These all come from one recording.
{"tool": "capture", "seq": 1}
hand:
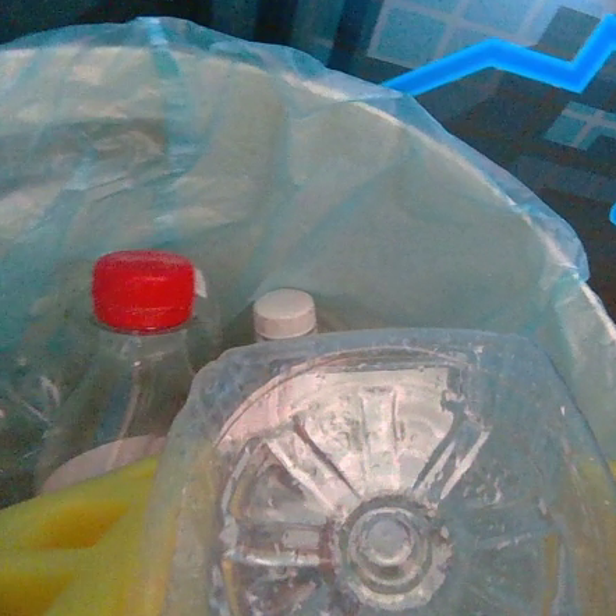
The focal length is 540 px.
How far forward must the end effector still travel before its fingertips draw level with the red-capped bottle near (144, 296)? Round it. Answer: roughly 7 centimeters
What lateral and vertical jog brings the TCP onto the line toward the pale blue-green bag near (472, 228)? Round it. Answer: 3 centimeters right and 0 centimeters up
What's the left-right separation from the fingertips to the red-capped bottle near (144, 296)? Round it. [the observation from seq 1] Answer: 7 centimeters left
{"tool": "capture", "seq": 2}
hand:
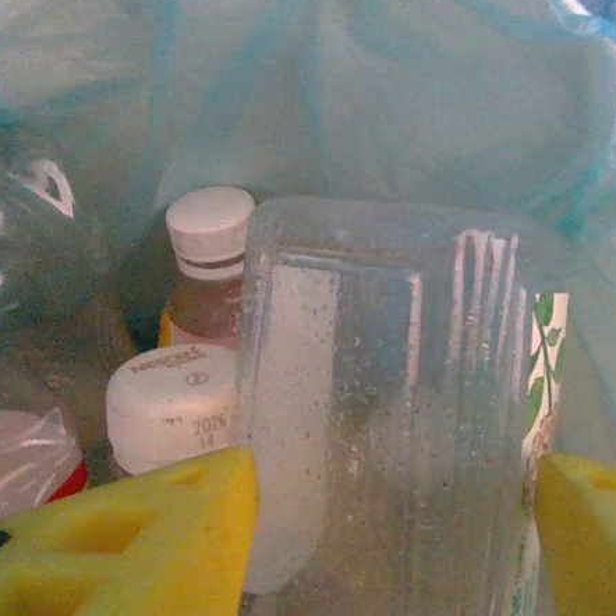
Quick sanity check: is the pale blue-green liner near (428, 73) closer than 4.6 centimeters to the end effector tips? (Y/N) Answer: N
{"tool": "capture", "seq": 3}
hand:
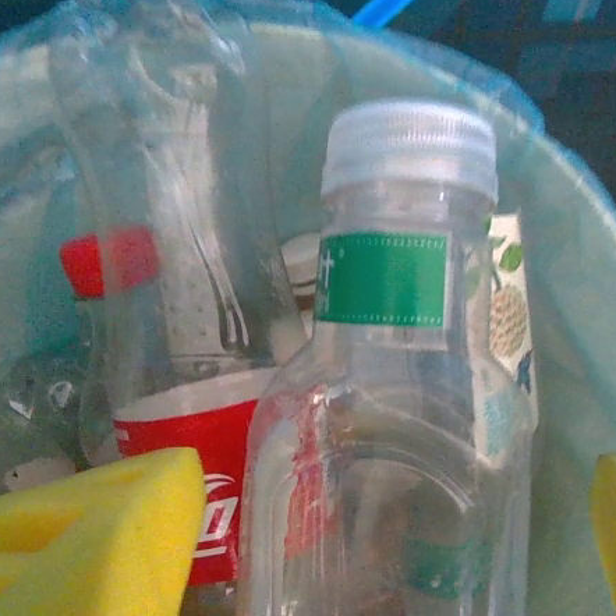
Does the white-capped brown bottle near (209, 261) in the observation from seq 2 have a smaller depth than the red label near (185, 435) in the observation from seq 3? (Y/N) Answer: N
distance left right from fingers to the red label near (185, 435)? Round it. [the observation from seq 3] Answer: 6 centimeters left
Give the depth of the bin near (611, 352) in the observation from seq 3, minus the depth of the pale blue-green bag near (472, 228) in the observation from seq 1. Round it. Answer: -4 centimeters
